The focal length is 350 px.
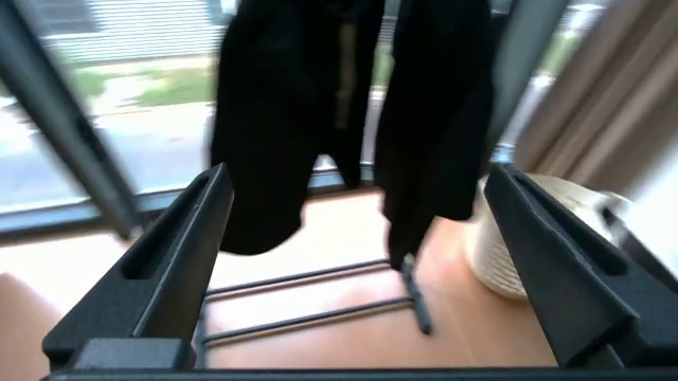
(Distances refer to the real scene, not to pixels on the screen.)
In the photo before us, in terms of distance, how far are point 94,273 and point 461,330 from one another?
1352 millimetres

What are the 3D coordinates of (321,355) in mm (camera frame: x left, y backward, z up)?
(48, -1135, -564)

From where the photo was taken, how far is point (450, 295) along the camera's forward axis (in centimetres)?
129.8

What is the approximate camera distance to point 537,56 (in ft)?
3.220

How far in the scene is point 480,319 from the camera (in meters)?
1.238

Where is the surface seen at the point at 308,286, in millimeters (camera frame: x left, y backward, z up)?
(104, -1301, -377)

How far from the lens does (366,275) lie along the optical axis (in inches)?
52.70

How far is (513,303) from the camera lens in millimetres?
1284

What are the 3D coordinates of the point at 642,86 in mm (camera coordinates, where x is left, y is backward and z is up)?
(-945, -1030, 313)

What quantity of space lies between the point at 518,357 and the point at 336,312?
2.114 ft

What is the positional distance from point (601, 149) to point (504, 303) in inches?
25.64

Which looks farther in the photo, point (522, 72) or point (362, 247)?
point (362, 247)

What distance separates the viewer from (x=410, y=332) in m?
1.195

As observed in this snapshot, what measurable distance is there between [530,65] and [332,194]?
3.101ft

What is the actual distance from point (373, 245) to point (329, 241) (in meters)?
0.184

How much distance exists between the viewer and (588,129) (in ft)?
3.774

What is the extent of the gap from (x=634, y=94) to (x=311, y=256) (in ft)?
4.037

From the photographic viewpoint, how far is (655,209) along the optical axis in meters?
1.150

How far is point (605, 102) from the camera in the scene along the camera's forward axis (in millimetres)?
1075
